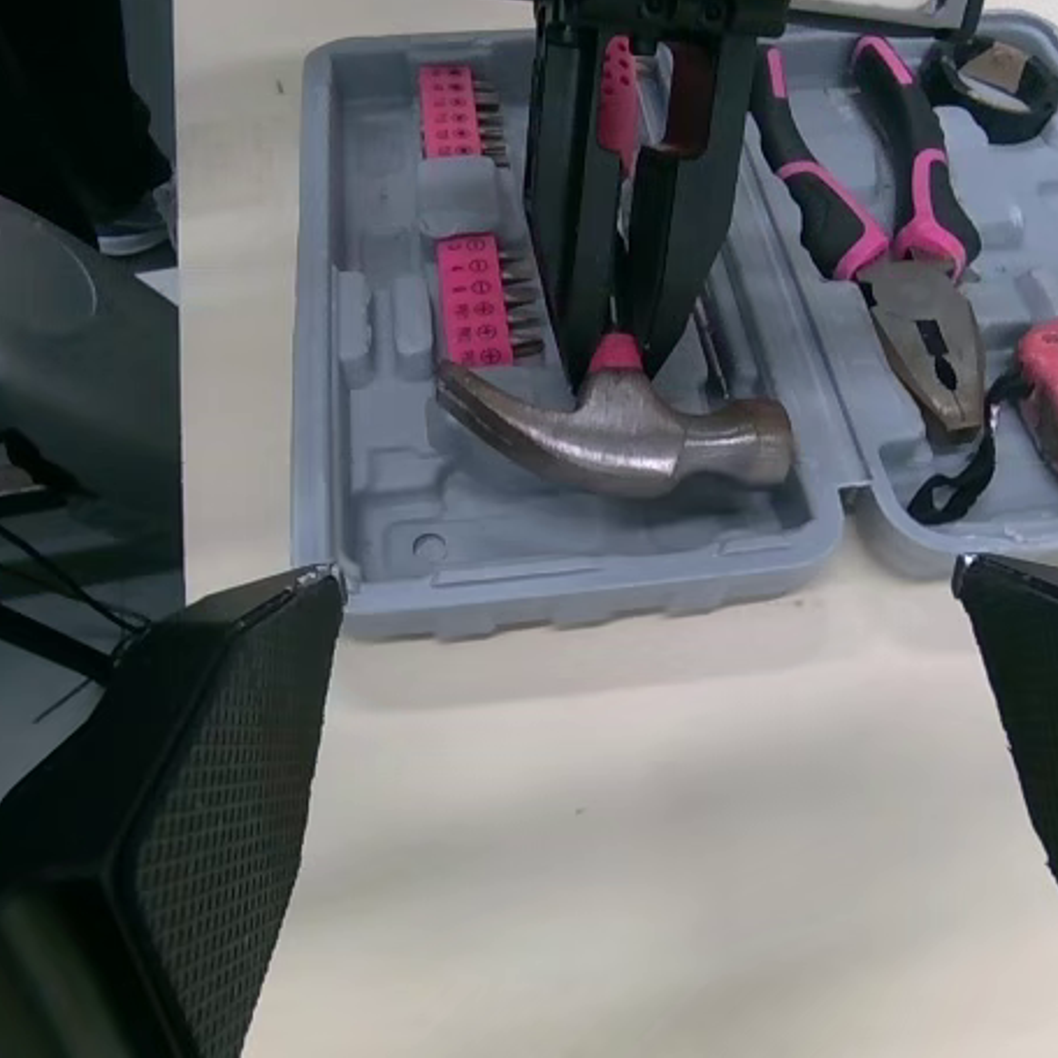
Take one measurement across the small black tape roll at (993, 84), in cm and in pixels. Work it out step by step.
True span ≈ 4.3 cm
Opposite edges: (937, 47), (1047, 120)
Span in the image = √((1047 - 937)² + (120 - 47)²) = 132 px
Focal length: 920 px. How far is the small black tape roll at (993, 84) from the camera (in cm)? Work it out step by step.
Depth = focal length · true span / span in the image = 920 · 4.3 / 132 = 30.0 cm
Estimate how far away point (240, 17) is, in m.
0.33
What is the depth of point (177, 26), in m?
0.32
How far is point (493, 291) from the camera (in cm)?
23.6
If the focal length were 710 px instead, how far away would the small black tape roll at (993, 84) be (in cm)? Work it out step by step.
Depth = focal length · true span / span in the image = 710 · 4.3 / 132 = 23.1 cm
